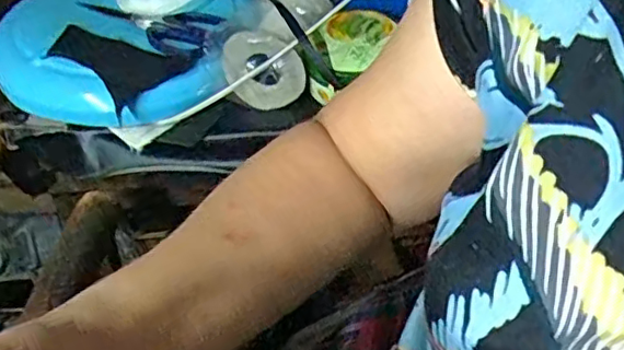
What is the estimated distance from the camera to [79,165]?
667 mm

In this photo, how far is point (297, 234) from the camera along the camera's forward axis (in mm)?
340

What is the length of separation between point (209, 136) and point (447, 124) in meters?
0.39

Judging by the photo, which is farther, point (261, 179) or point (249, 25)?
point (249, 25)

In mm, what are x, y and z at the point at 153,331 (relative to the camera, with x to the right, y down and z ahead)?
(-67, 67, 280)

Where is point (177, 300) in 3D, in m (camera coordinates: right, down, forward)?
(-0.060, 0.056, 0.292)

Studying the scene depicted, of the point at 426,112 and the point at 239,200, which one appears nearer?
the point at 426,112

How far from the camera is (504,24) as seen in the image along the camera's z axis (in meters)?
0.24

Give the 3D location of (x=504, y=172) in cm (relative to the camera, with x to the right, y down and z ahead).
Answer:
(6.6, -0.1, 22.7)

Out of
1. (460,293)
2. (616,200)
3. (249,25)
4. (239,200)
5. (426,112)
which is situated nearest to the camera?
(616,200)

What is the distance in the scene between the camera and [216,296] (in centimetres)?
30.5

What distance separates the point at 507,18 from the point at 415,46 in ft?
0.25

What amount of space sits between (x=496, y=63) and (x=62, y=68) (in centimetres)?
53.1

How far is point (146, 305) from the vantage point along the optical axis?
28.5cm

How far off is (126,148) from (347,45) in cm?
24.0

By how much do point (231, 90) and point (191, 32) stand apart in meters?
0.10

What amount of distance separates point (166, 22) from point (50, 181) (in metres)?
0.21

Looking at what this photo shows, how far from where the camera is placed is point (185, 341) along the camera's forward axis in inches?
11.41

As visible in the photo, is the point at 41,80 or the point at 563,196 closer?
the point at 563,196

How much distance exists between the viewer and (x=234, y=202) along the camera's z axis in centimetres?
34.5

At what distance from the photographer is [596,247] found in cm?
21.4

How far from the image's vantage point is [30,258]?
3.291 ft

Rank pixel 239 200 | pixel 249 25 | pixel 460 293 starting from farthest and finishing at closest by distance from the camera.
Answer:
pixel 249 25 → pixel 239 200 → pixel 460 293
